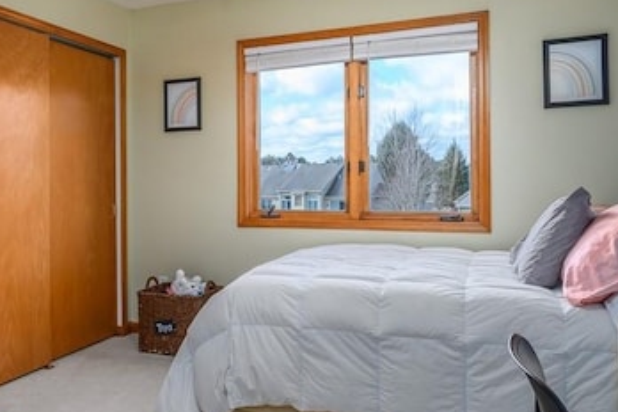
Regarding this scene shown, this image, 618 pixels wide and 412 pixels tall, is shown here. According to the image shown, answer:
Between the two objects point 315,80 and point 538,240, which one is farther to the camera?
point 315,80

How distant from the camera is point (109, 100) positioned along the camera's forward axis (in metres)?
4.18

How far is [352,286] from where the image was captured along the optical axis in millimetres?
2296

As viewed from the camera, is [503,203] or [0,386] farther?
[503,203]

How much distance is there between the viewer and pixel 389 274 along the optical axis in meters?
2.54

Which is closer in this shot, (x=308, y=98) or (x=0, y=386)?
(x=0, y=386)

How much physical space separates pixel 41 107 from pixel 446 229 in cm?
270

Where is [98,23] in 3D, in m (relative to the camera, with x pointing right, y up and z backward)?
(-1.55, 1.34, -3.94)

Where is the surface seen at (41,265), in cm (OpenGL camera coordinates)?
(-173, -39, -345)

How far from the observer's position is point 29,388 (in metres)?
3.10

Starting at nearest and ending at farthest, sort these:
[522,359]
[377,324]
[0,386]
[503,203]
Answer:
[522,359], [377,324], [0,386], [503,203]

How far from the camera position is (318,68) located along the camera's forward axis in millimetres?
4032

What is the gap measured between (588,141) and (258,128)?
6.85 ft

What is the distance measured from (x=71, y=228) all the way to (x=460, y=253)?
254cm

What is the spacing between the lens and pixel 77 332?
3839 mm

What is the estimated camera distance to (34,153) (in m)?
3.37

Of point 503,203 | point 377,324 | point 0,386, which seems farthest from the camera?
point 503,203

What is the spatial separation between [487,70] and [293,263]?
180cm

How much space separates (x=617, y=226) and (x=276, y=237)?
91.1 inches

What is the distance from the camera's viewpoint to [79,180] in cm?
384

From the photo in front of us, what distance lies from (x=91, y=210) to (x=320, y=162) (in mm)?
1712

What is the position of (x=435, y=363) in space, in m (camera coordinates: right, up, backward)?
(0.44, -0.56, -2.13)

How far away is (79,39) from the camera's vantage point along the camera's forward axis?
3739 millimetres
